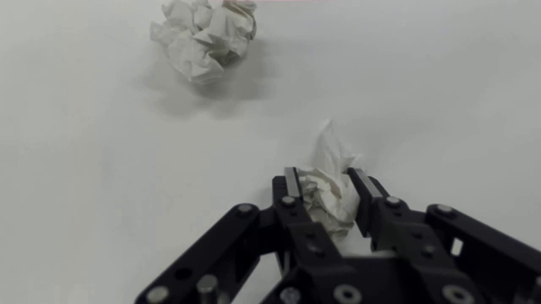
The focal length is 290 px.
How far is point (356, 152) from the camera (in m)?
0.174
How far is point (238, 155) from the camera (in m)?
0.171
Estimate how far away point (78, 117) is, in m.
0.165
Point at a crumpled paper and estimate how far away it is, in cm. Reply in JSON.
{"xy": [331, 201], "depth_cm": 15.0}
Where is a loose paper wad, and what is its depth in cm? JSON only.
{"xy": [204, 42], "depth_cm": 13.2}
